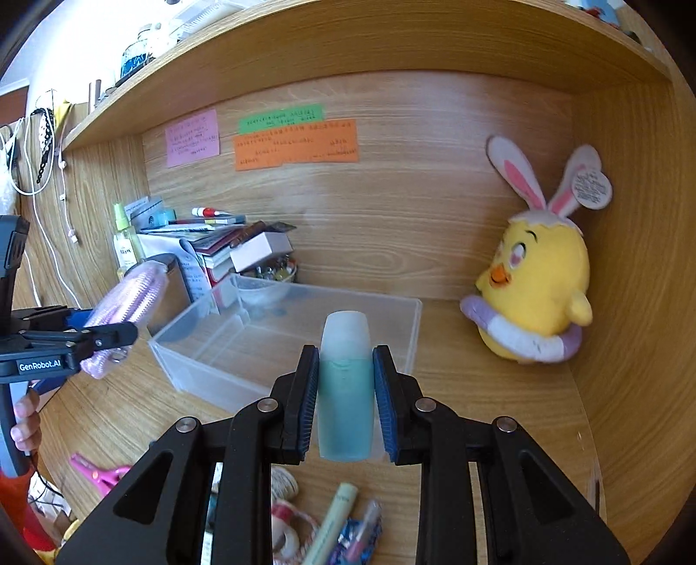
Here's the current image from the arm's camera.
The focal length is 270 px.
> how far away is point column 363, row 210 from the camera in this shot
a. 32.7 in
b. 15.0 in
b
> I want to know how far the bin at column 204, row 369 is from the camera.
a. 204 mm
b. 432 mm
a
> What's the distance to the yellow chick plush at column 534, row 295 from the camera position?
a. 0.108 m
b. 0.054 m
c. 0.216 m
c
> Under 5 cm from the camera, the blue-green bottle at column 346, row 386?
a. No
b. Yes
a
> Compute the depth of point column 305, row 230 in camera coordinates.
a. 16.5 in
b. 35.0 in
a
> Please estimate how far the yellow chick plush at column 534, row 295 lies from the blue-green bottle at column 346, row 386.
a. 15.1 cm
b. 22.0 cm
b
